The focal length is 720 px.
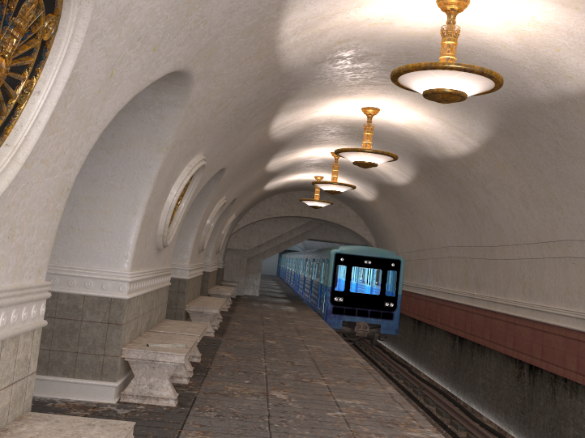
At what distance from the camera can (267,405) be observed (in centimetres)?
746

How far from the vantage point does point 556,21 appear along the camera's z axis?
6384mm

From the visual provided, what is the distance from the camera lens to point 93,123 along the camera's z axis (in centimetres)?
415

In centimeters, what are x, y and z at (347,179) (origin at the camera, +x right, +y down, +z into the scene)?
(154, -112, 2024)

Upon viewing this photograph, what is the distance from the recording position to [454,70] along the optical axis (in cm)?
602

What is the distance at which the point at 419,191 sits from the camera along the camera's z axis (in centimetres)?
1601

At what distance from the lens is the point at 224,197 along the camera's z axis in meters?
14.4

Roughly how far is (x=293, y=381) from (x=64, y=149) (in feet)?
19.3

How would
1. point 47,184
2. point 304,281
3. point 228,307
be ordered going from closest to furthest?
point 47,184 → point 228,307 → point 304,281

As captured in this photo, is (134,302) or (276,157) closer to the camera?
(134,302)

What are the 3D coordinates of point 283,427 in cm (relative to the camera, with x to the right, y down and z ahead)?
(-8, 188, 654)

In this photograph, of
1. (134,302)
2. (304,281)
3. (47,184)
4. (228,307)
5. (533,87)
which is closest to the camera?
(47,184)

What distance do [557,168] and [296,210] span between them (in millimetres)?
16704

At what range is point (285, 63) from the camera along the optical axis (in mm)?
7549

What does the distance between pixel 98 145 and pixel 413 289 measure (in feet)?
47.5

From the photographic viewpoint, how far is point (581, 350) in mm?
9561

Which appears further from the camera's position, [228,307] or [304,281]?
[304,281]

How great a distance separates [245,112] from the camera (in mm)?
8729

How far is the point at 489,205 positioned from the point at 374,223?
1145 cm

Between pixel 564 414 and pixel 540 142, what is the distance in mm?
3900

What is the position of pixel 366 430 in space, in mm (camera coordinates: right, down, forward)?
(694, 1975, 6794)

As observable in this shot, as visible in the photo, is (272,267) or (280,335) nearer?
(280,335)

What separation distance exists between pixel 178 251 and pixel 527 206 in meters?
5.99
